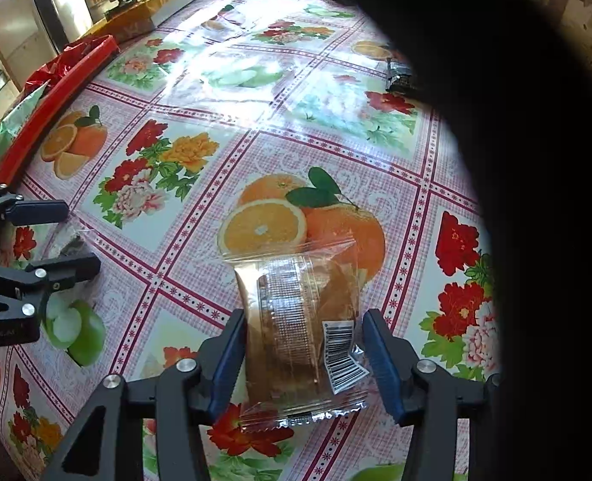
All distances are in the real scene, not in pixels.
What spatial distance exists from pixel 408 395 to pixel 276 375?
0.055 m

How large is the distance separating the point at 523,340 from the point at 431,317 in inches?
2.86

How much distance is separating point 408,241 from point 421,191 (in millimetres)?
38

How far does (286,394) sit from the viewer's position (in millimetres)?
98

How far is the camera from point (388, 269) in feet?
0.428

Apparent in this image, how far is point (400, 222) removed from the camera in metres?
0.141

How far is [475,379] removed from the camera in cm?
10.2

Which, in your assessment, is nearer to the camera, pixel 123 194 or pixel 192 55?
pixel 123 194

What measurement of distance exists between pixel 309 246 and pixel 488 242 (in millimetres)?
114

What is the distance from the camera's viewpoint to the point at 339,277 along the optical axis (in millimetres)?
112

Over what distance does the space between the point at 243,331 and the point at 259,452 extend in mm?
65

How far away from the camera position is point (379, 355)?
85 millimetres

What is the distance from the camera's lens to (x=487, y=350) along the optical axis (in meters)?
0.108

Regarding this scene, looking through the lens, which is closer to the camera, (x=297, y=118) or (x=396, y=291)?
(x=396, y=291)

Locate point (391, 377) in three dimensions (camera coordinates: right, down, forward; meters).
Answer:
(0.030, 0.044, 0.072)

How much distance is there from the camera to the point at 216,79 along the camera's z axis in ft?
0.666

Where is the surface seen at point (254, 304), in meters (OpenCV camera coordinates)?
(-0.017, 0.026, 0.106)

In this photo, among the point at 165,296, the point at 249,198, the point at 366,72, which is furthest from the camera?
the point at 366,72

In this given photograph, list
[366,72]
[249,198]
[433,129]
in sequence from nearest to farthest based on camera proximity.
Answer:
[249,198]
[433,129]
[366,72]

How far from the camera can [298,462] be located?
9.2 centimetres

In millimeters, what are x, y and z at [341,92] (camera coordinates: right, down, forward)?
(36, -123, 190)

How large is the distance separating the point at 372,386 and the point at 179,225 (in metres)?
0.137

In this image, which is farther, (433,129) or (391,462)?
(433,129)
